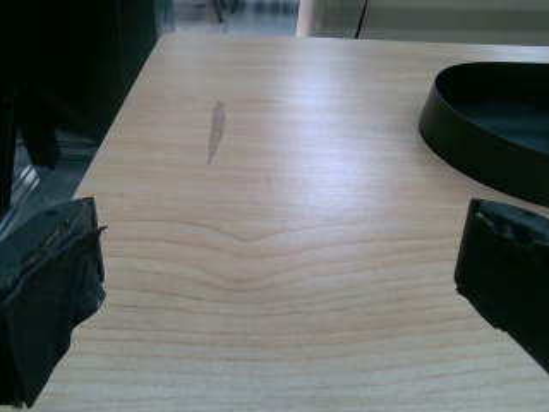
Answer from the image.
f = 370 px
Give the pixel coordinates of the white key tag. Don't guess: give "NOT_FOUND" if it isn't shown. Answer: NOT_FOUND
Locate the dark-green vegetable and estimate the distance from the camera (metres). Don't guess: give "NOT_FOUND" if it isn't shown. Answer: NOT_FOUND
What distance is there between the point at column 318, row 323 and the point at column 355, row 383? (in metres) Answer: Approximately 0.026 metres
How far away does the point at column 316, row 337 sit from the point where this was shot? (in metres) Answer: Approximately 0.145 metres
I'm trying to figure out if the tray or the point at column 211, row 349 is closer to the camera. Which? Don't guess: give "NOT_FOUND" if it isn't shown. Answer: The point at column 211, row 349
